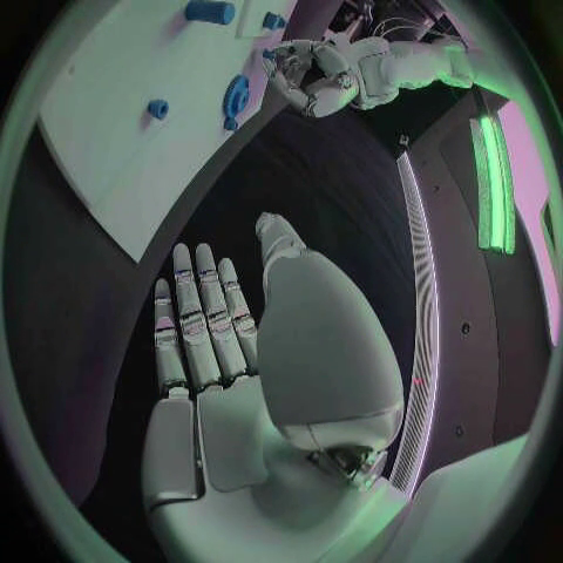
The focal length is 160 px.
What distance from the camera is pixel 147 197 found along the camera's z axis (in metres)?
0.138

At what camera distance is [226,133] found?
233mm

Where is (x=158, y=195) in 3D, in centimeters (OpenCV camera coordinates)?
(-15.3, -8.9, 15.8)

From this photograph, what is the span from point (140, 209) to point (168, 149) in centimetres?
6.4

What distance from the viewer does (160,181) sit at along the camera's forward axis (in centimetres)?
14.7

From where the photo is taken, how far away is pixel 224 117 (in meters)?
0.196

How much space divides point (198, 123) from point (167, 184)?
3.07 inches

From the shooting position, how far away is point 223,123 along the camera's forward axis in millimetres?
206

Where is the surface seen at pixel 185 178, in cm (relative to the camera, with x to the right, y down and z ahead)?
(-14.0, -12.5, 19.8)

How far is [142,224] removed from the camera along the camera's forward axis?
0.148 metres

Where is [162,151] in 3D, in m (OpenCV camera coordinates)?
(-0.127, -0.115, 0.124)

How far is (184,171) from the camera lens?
0.611 ft

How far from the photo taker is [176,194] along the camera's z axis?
19.3 centimetres

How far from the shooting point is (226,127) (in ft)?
0.694
